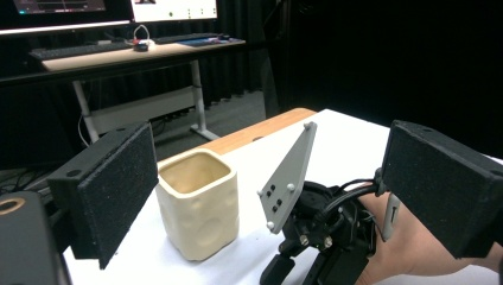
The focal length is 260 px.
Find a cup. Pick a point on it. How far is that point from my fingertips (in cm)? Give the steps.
Where the fingertips would meet: at (274, 157), depth ≈ 11.2 cm
Cup: at (198, 208), depth ≈ 27.1 cm
Ahead = object depth - fingertip depth = 27.1 - 11.2 = 15.9 cm
Right of the fingertips ≈ -6.5 cm
Down from the fingertips ≈ 6.3 cm
Distance = √(ahead² + right² + down²) = √(15.9² + (-6.5)² + 6.3²) = 18.3 cm
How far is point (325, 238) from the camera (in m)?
0.191
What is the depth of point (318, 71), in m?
1.448
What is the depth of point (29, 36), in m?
1.211
